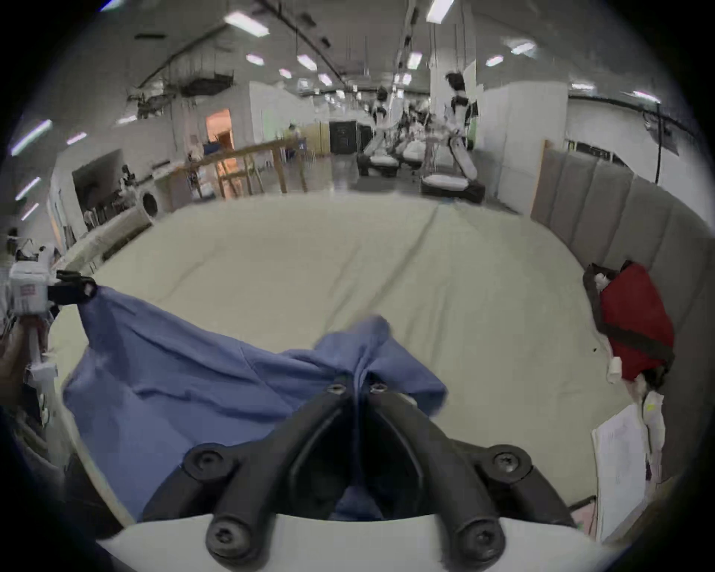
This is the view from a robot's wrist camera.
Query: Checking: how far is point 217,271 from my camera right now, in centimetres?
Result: 40.9 cm.
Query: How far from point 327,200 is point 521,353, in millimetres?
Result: 782 mm.
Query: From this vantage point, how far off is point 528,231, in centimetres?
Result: 57.5 cm.
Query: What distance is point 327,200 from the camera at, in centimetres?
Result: 78.0 cm.
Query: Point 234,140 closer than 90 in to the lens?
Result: Nope.
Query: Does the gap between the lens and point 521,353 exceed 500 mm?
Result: Nope.
